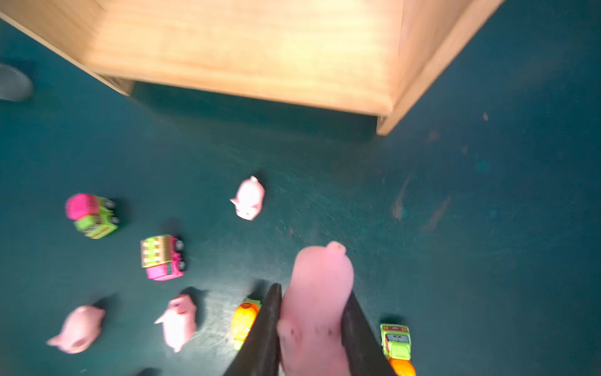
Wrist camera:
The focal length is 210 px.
* **farther item, the pink pig at pixel (317,305) vs the point at (361,231):** point at (361,231)
* **the point at (199,93) distance from viewpoint (cm):** 31.2
* **closer one (the point at (303,253), the point at (165,198)):** point at (303,253)
* **distance from camera to the point at (187,152) (cm):** 29.6
